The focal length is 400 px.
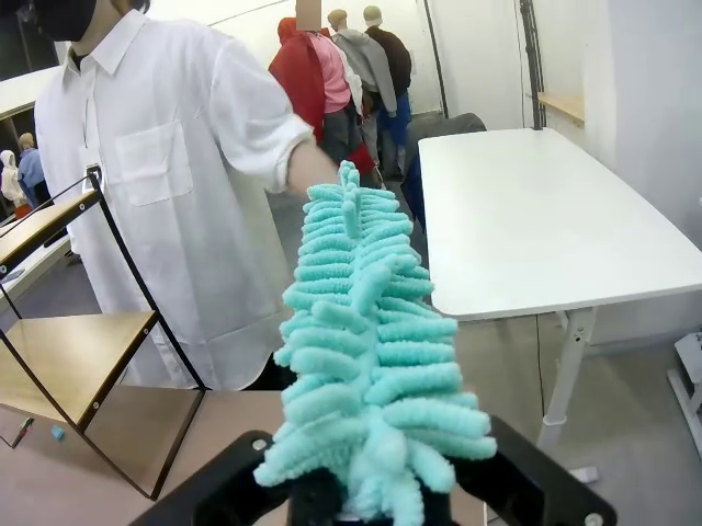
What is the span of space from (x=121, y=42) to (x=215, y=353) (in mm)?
606

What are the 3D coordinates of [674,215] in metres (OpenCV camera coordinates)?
(1.235, -0.221, 1.140)

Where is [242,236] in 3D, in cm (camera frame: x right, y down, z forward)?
(-19.3, -6.6, 68.6)

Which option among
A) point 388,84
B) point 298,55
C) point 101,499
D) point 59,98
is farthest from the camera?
point 388,84

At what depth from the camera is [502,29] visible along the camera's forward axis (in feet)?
9.185

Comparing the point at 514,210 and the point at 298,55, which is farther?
the point at 298,55

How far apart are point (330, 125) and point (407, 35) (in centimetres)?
198.1

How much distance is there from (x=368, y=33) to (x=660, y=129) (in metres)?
2.458

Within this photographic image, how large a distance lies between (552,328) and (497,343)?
0.912ft

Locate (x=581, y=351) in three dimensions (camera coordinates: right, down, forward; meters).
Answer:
(0.485, 0.164, 0.723)

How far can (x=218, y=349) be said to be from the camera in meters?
0.735

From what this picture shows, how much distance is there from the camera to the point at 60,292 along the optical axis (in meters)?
3.281

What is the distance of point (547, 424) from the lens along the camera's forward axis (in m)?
0.861

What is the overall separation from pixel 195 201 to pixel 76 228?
0.965 feet

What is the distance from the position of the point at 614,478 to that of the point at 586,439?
19.2 centimetres

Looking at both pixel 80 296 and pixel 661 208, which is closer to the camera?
pixel 661 208

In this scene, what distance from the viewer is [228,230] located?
2.201 ft

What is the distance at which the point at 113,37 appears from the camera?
0.496 metres

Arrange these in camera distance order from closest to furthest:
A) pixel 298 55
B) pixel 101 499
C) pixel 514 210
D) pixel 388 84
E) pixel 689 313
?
pixel 101 499
pixel 514 210
pixel 689 313
pixel 298 55
pixel 388 84

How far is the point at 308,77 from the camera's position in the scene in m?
2.035

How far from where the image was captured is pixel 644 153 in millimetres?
1061

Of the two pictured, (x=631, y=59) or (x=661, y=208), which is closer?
(x=631, y=59)

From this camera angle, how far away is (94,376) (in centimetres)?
38.6
